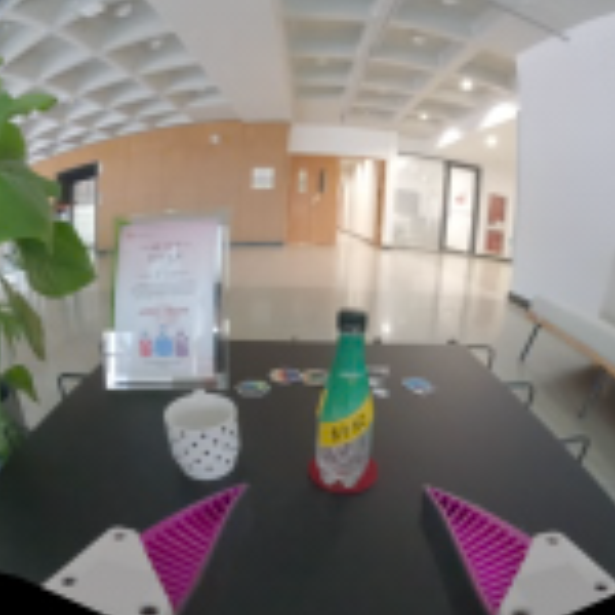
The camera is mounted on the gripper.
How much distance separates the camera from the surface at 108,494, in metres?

0.344

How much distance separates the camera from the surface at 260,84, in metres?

4.537

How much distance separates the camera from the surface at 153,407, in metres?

0.558

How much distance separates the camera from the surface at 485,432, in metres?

0.500

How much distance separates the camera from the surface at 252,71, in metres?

4.069

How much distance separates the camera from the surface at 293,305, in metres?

3.167

